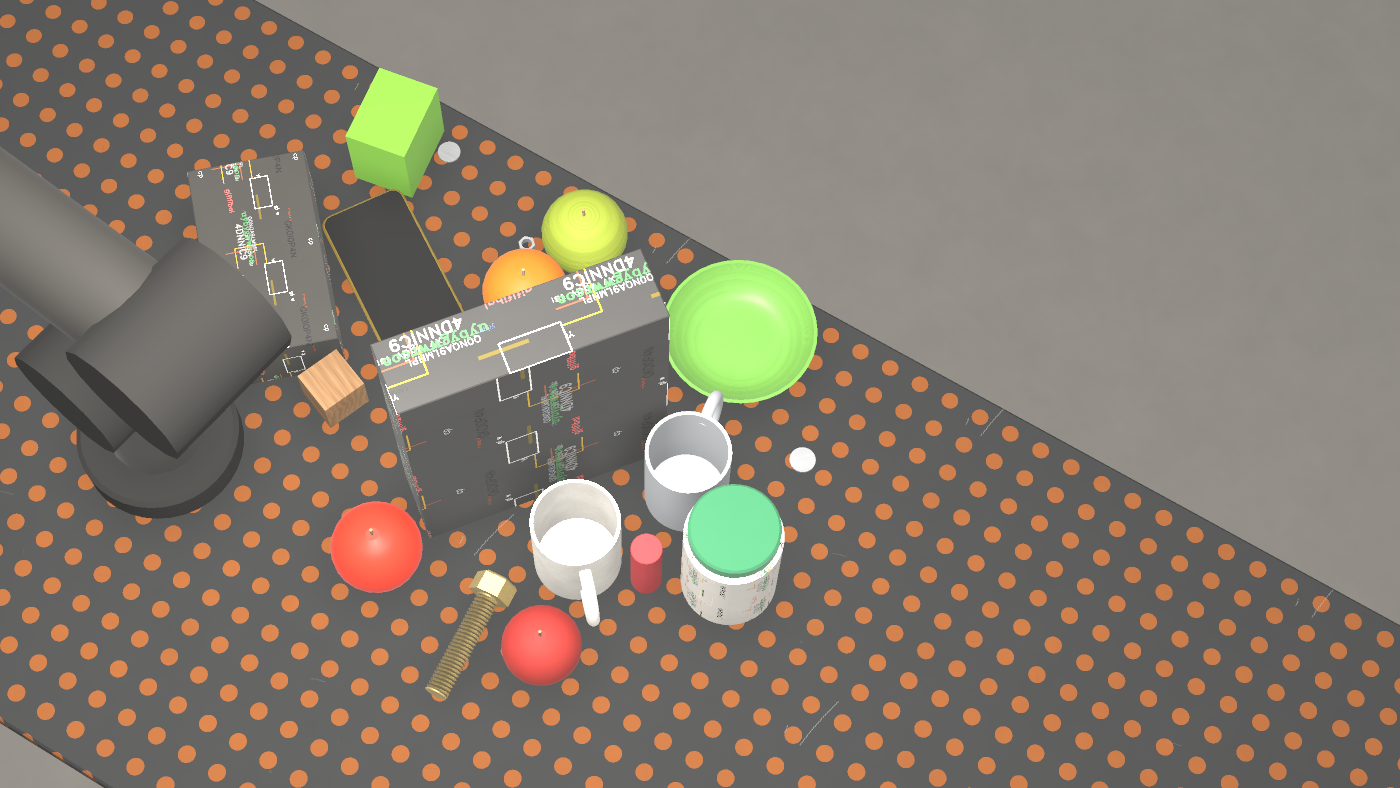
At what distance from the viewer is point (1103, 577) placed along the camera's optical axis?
1.926 metres

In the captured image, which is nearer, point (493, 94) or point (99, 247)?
point (99, 247)

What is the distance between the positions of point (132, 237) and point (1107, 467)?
85.5cm

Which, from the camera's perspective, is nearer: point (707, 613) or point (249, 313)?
point (249, 313)

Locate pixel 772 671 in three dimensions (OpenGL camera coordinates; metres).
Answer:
(0.059, -0.224, -1.890)

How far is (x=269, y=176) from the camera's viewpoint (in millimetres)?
1975

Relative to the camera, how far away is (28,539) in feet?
6.283

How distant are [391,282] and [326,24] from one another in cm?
104.9

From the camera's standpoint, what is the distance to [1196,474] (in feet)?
9.066

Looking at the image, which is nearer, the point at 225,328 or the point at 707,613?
the point at 225,328

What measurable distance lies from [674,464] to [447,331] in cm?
32.5

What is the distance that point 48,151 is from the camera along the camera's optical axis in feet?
6.713

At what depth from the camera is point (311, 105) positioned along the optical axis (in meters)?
2.069

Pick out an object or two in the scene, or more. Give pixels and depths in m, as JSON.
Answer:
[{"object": "jar", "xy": [731, 554], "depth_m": 1.782}, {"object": "bowl", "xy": [741, 331], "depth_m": 1.995}]

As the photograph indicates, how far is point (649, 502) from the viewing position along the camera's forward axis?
1918 mm

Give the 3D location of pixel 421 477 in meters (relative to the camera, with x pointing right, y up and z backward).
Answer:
(-0.213, -0.064, -1.792)

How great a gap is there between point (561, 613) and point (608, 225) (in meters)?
0.336

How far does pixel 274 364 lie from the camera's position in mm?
1943
